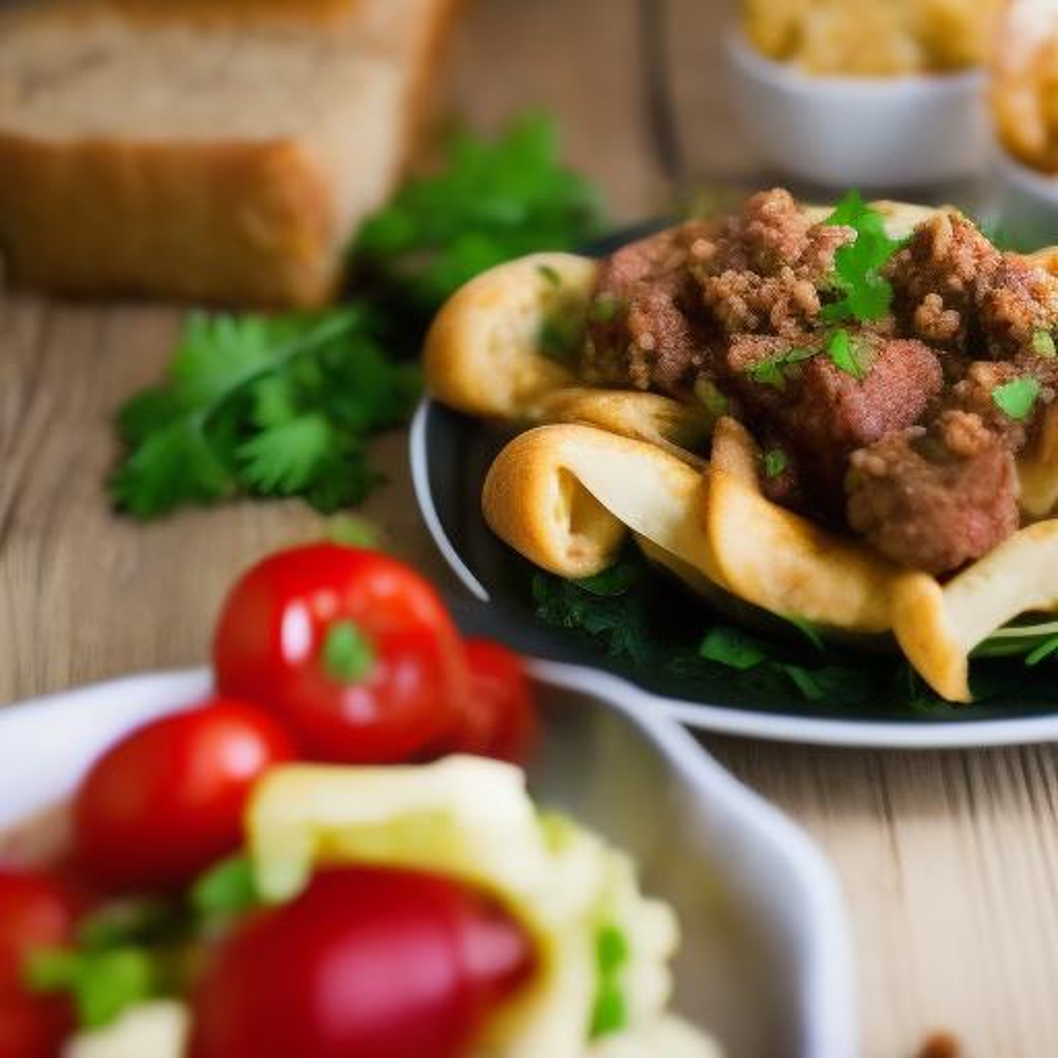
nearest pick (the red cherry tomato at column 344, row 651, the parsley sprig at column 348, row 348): red cherry tomato
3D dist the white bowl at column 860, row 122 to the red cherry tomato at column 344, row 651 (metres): 0.27
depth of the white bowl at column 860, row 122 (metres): 0.53
